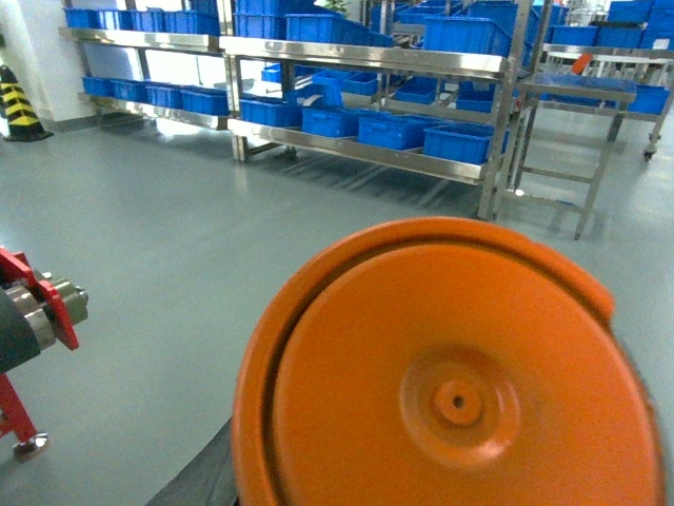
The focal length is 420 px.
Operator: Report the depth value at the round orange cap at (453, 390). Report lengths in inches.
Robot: 3
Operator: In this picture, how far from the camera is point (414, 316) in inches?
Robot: 4
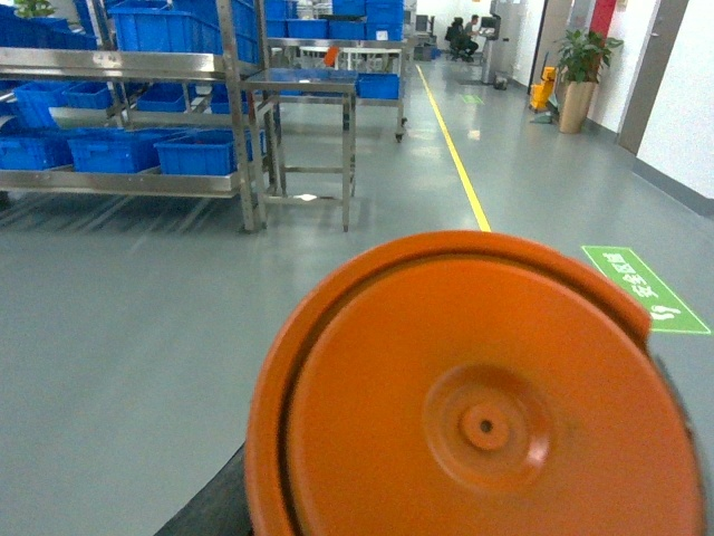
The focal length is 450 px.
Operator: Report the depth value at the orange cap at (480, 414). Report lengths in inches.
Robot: 3
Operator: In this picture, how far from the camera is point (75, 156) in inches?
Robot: 87
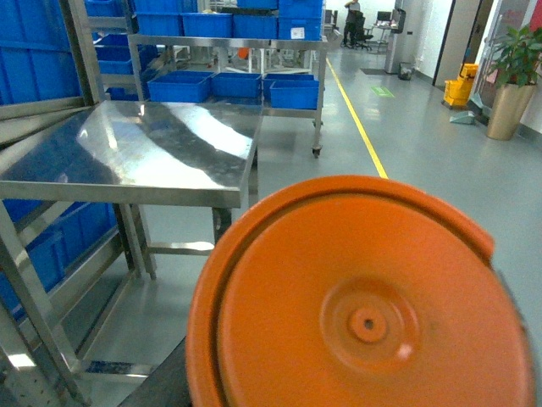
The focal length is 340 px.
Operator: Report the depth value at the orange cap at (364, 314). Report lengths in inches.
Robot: 4
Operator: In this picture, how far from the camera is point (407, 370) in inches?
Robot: 3
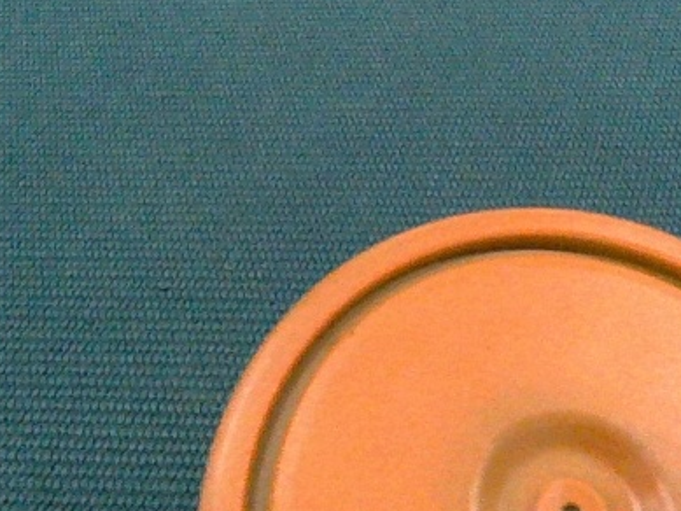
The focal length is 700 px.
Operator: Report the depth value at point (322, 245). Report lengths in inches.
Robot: 6
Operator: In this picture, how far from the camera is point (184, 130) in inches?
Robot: 7
